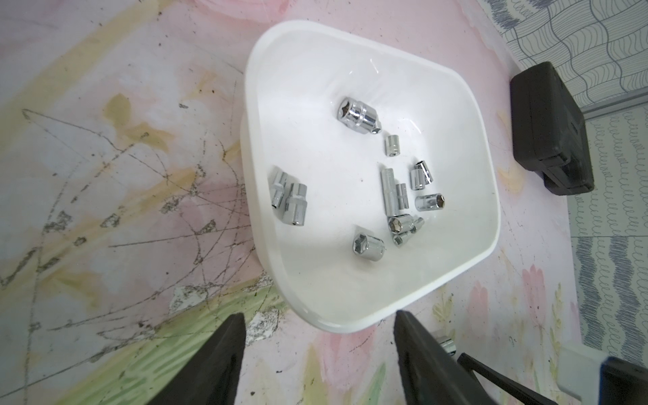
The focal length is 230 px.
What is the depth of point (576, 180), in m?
0.442
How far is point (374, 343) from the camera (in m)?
0.206
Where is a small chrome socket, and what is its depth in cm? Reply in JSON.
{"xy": [356, 114], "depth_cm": 20.7}
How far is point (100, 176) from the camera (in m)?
0.127
